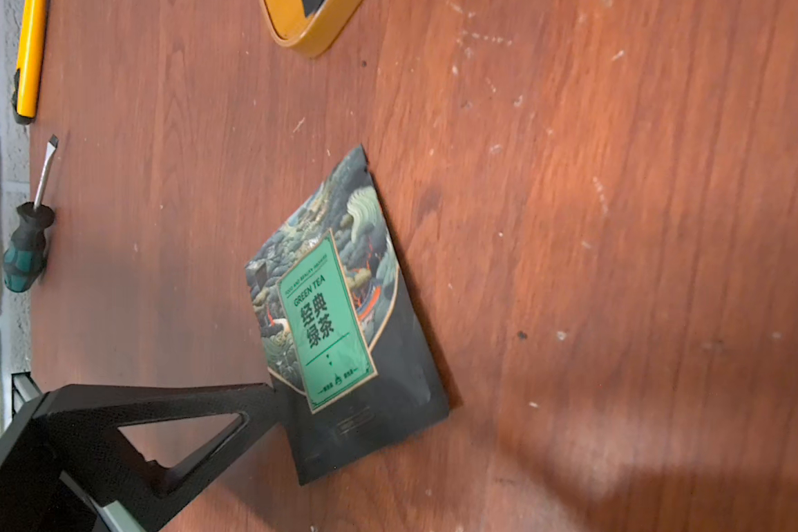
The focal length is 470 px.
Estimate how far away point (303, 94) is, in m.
0.171
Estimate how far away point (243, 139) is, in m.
0.200
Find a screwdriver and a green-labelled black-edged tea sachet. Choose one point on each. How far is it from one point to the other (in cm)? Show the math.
Screwdriver: pixel (26, 253), depth: about 43.1 cm
Green-labelled black-edged tea sachet: pixel (348, 357), depth: about 15.8 cm
Offset across the image: about 34.9 cm
Depth offset = 43.1 - 15.8 = 27.3 cm
Total distance = sqrt(offset across the image^2 + depth offset^2) = sqrt(34.9^2 + 27.3^2) = 44.3 cm
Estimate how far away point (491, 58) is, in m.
0.121
